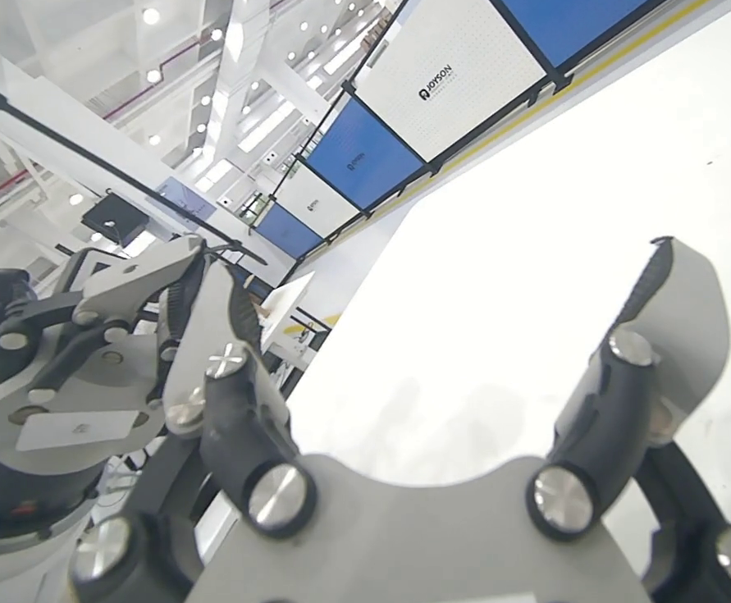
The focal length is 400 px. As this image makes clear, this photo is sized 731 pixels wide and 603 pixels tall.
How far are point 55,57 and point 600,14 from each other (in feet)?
23.649

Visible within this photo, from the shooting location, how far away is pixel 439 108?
8.712 ft

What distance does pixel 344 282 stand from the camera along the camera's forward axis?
3383 millimetres

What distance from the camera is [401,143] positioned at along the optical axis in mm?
3119

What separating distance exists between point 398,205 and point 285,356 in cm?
203.9

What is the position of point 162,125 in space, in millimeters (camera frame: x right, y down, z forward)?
(-3619, -3286, 7086)

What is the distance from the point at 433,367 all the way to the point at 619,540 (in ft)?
0.676

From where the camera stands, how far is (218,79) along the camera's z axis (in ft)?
22.518

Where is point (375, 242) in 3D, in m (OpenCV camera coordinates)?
(0.142, -0.556, 3.304)

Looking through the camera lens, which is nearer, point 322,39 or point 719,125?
point 719,125

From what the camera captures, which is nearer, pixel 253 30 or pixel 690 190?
pixel 690 190

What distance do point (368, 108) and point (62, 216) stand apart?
20.729 ft

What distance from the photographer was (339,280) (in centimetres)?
353.6

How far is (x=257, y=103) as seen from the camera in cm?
667.9

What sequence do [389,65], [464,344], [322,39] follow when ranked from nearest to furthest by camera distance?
1. [464,344]
2. [389,65]
3. [322,39]

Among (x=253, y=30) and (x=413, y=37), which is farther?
(x=253, y=30)

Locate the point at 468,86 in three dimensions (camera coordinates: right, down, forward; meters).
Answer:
(0.755, -1.562, 2.374)

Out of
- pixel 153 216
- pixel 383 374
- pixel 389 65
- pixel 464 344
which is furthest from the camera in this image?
pixel 153 216

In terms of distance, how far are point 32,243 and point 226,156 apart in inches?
122.43

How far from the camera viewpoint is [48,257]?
6.648m

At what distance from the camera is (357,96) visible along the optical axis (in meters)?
2.963

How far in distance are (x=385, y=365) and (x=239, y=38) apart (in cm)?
767.2

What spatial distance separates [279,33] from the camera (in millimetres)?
5992
